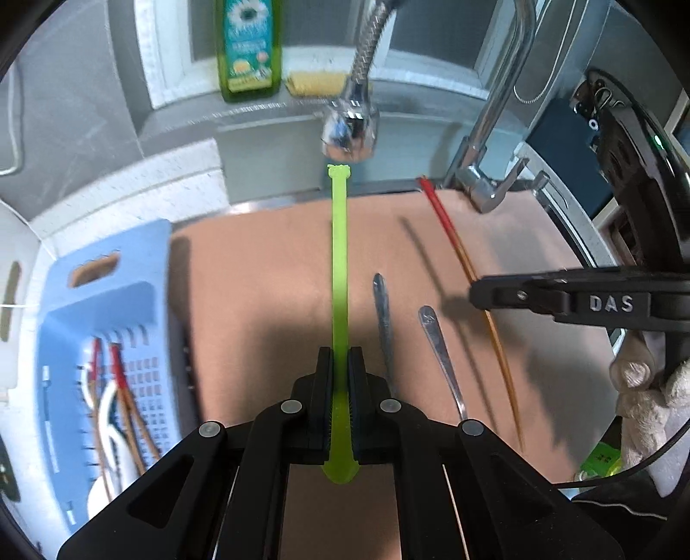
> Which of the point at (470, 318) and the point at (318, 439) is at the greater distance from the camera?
point at (470, 318)
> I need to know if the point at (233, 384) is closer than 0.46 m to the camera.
yes
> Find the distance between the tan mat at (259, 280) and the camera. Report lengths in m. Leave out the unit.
0.233
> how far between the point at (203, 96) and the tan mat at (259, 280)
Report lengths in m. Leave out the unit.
0.353
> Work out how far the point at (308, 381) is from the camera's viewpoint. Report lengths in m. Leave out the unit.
0.099
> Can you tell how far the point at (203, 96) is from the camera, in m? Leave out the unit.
0.309
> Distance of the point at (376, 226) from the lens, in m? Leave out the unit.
0.275
